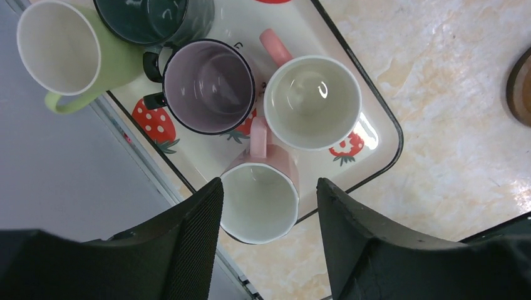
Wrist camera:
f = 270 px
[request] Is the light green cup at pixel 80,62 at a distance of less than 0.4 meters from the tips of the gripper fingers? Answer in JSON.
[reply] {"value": true}
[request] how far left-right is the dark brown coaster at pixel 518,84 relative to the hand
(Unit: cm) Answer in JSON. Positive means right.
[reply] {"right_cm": 26.8}
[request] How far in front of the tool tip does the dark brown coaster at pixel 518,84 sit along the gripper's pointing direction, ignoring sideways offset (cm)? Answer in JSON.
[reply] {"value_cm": 16.0}
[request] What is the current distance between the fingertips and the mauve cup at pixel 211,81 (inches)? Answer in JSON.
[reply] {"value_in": 8.7}
